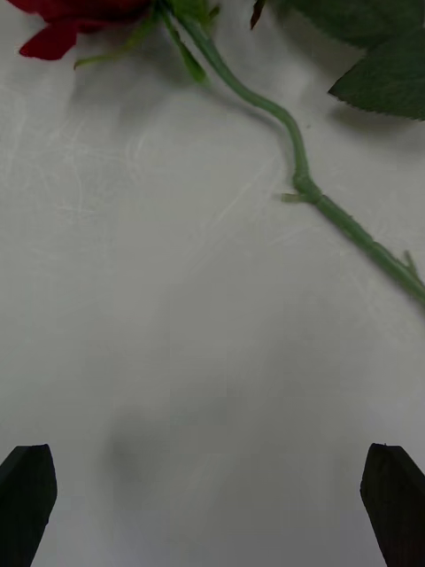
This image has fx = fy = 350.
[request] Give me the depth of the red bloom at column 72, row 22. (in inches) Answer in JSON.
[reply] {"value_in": 4.5}
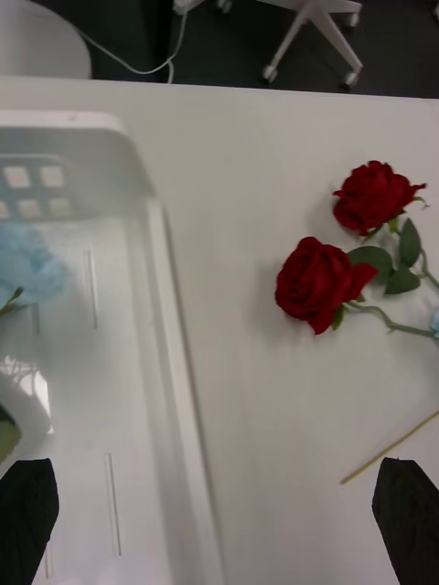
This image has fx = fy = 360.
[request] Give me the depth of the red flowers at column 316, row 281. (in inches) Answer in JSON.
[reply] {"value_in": 12.6}
